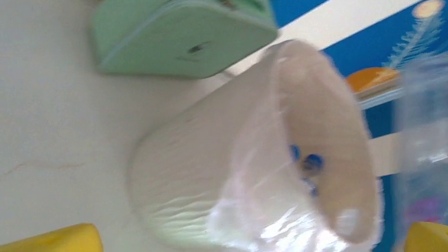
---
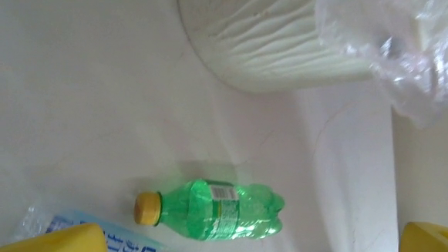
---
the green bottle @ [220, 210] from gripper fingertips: 207 mm
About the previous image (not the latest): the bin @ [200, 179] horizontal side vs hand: left
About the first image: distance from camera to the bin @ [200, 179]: 351 mm
